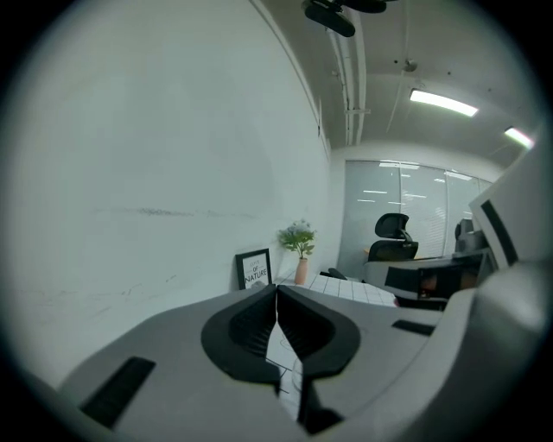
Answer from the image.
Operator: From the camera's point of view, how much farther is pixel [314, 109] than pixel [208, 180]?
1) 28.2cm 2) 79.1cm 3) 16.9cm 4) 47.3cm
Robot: 2)
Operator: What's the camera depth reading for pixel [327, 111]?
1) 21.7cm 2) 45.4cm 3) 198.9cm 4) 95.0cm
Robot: 3)
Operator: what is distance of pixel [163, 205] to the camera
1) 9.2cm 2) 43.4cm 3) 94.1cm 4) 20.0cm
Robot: 4)
